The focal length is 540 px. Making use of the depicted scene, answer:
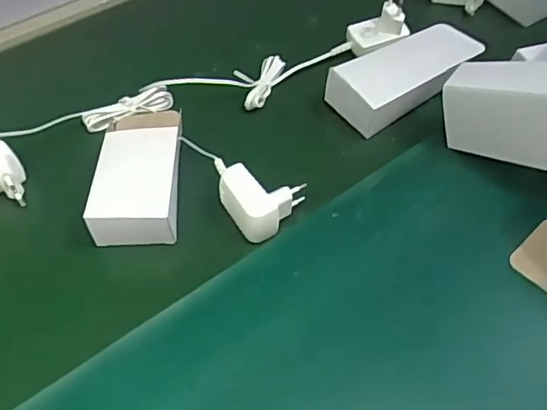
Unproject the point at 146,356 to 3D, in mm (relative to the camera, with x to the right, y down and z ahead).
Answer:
(-89, 105, 378)

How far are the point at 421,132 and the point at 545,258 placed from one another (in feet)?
0.525

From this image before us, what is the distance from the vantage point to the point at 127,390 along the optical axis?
36.6 cm

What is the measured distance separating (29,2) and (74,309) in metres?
0.381

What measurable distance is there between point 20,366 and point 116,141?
194 millimetres

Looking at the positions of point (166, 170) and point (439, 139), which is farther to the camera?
point (439, 139)

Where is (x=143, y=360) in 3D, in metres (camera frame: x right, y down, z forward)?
(-0.090, 0.108, 0.377)

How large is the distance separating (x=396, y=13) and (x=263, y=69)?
0.490 ft

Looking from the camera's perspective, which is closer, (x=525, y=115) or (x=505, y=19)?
(x=525, y=115)

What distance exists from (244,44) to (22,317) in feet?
1.232

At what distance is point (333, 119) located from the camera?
0.537 m

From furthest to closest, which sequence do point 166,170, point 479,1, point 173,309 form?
point 479,1
point 166,170
point 173,309

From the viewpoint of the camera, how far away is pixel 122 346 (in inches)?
14.99

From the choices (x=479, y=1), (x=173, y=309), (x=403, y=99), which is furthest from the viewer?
(x=479, y=1)

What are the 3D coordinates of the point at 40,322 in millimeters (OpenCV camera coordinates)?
(-189, 95, 438)

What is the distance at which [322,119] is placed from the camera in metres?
0.538

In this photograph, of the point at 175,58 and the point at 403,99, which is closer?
the point at 403,99

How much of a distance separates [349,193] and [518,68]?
172 mm

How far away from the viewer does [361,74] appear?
509 mm

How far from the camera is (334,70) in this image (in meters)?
0.513

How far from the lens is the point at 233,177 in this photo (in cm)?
44.0

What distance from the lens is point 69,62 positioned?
2.023 feet

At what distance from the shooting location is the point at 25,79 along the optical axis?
599 millimetres
